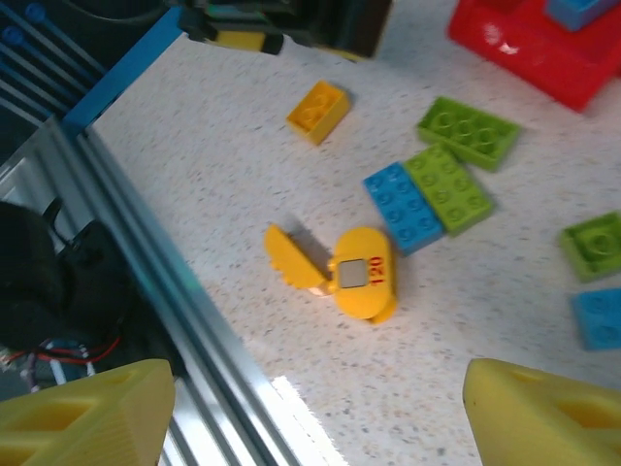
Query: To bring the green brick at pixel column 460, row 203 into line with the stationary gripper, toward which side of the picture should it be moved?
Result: left
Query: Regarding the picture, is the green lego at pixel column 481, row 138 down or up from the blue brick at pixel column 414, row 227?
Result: up
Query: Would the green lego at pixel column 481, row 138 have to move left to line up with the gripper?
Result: yes
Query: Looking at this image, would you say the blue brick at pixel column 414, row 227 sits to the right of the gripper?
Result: yes
